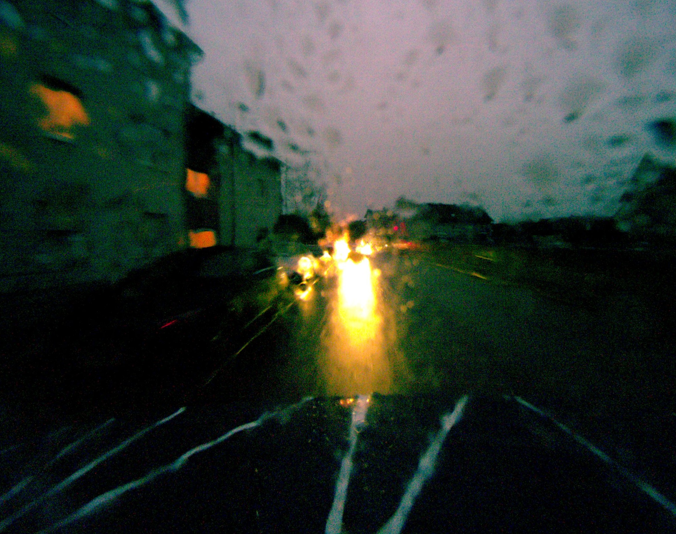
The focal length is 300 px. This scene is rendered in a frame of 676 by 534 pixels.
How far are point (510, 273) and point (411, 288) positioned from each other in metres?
3.76

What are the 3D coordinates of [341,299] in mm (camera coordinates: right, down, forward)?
(163, 964, 9171)

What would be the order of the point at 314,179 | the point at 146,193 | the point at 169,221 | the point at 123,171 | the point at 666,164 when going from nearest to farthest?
the point at 123,171, the point at 146,193, the point at 169,221, the point at 314,179, the point at 666,164

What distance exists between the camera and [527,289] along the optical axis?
27.6 feet

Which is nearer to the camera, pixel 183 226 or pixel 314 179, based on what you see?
pixel 183 226

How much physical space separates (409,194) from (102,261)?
33.1 metres

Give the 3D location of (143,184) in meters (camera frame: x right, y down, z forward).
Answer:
(-5.64, -2.43, 9.30)

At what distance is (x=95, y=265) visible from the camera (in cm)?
813

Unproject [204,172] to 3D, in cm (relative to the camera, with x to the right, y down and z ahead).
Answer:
(-533, -382, 1253)

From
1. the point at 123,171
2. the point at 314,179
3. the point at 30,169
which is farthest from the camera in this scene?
the point at 314,179

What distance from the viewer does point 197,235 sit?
1250cm

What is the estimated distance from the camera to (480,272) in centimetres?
1281

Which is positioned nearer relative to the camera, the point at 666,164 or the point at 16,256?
the point at 16,256

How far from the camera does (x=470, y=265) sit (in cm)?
1446

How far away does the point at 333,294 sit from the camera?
10.1 m

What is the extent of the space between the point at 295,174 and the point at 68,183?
34.7ft

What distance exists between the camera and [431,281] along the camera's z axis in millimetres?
11875

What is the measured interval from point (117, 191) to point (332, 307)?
654 centimetres

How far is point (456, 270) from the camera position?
14451 millimetres

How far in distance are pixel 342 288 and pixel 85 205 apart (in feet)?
24.5

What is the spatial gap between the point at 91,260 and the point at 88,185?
1.82 m

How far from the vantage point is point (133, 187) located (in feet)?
29.6

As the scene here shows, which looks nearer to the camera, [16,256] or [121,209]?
[16,256]
